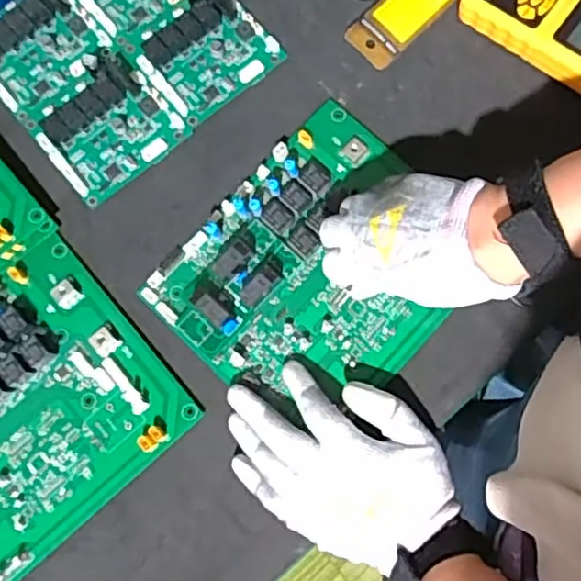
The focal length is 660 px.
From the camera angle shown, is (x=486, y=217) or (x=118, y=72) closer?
(x=486, y=217)

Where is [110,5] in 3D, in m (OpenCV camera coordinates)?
(-0.142, -0.226, 0.516)

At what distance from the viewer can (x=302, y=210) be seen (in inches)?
18.58

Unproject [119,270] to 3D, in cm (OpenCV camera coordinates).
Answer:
(-12.1, -1.5, 48.2)

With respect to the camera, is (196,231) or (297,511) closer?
(297,511)

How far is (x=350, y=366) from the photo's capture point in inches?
17.93

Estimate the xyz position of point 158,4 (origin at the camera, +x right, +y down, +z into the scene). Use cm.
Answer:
(-10.4, -22.7, 51.3)

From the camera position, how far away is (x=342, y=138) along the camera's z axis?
48.2cm

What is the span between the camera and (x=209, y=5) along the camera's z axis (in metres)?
0.50

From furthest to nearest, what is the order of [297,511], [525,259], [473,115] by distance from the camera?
[473,115], [297,511], [525,259]

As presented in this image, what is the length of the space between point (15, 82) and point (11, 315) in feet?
0.60

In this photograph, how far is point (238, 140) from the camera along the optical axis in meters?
0.49

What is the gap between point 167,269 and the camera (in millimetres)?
479

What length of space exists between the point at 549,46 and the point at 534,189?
0.547ft

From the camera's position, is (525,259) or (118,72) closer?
(525,259)

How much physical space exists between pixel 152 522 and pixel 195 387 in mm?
91

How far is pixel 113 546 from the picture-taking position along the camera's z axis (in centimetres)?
45.4

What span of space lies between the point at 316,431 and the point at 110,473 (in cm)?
14.3

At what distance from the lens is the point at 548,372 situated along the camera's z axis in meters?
0.40

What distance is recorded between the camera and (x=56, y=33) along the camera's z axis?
1.684 feet

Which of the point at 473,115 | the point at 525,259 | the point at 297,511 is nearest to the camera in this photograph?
the point at 525,259

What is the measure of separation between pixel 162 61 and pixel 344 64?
14.0cm

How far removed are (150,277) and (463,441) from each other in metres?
0.28
